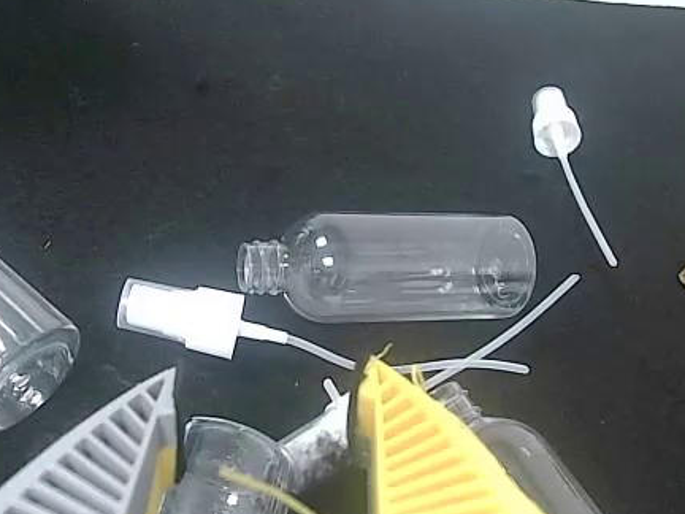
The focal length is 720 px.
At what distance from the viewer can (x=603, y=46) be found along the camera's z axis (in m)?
0.511

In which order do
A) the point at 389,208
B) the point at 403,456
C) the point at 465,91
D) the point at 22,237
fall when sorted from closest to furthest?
the point at 403,456 → the point at 22,237 → the point at 389,208 → the point at 465,91

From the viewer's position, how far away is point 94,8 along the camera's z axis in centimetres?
36.5

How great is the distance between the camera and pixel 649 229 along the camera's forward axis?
1.274 ft

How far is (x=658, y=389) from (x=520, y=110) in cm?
18.1

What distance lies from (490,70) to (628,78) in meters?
0.105

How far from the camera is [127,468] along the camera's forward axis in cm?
10.0

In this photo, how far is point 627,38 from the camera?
0.529m

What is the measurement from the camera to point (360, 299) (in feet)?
0.870

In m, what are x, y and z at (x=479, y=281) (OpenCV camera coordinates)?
(0.052, 0.010, 0.283)

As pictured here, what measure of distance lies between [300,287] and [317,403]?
4.2cm

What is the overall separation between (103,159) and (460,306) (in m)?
0.160

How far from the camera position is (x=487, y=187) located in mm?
370

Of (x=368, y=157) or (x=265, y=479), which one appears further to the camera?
(x=368, y=157)

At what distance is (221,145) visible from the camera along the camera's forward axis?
0.329 meters

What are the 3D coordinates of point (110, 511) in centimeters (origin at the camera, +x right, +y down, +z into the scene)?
(-3.0, 3.4, 9.2)

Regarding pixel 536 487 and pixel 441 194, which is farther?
pixel 441 194

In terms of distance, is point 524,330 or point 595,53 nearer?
point 524,330

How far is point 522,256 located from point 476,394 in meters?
0.057

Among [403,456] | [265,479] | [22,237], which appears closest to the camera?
[403,456]

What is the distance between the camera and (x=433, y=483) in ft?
0.341

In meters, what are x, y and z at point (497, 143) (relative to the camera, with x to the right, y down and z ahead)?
(0.082, -0.060, 0.398)

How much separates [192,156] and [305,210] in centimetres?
5.6
